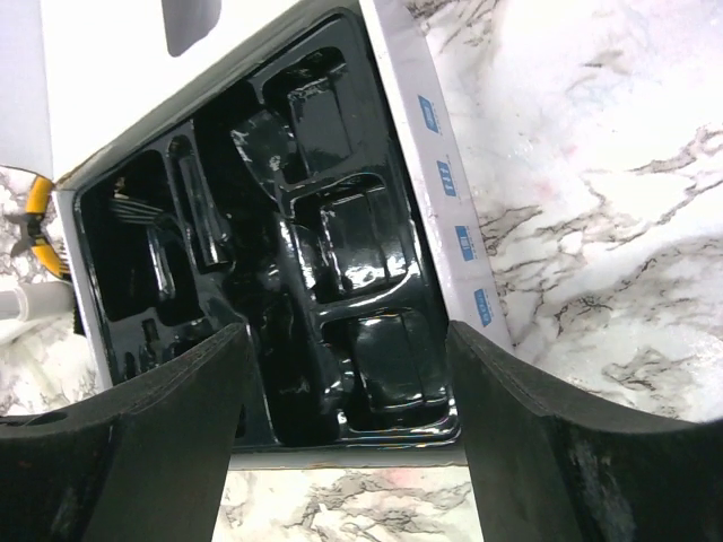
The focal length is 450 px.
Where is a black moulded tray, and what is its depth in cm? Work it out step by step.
Location: (267, 217)
Edge pixels: (212, 99), (307, 450)
Span in the image = √((307 − 212)² + (450 − 99)²) = 364 px
Physical span ≈ 17.3 cm
Depth = focal length × physical span / span in the image = 450 × 17.3 / 364 = 21.4 cm
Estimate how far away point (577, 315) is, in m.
0.203
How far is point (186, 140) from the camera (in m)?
0.223
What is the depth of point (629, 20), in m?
0.180
